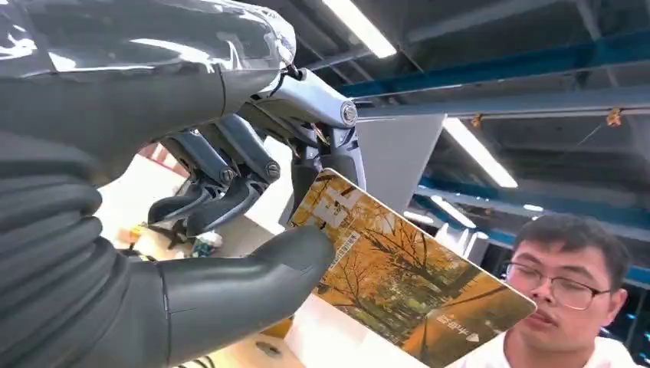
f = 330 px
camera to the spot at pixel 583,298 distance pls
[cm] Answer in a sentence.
The spot at pixel 583,298 appears at a camera distance of 43.8 cm.
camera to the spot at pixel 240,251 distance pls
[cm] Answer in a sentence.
The spot at pixel 240,251 appears at a camera distance of 109.1 cm.
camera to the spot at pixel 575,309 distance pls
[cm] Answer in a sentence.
The spot at pixel 575,309 appears at a camera distance of 44.2 cm.
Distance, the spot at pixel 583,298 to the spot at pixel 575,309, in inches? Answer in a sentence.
The estimated distance from the spot at pixel 575,309 to the spot at pixel 583,298 is 0.7 in.
